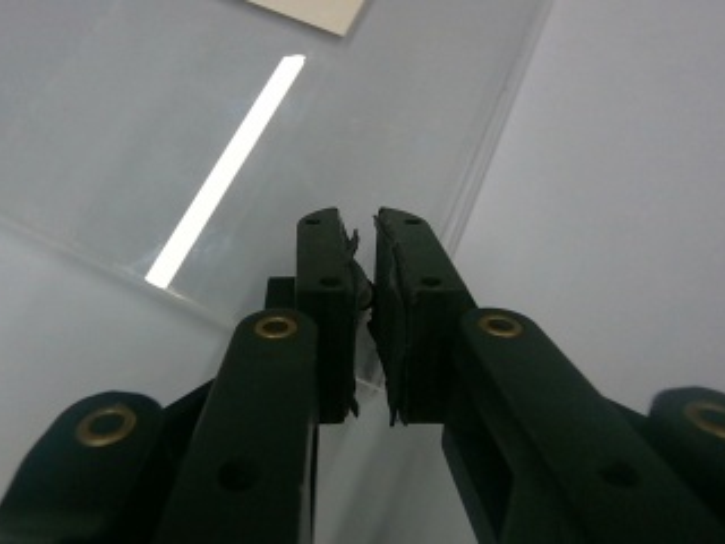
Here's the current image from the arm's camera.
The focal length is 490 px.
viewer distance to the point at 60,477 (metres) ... 0.05
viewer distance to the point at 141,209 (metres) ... 0.12
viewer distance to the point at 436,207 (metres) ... 0.13
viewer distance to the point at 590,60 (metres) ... 0.14
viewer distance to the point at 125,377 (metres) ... 0.11
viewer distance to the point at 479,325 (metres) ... 0.08
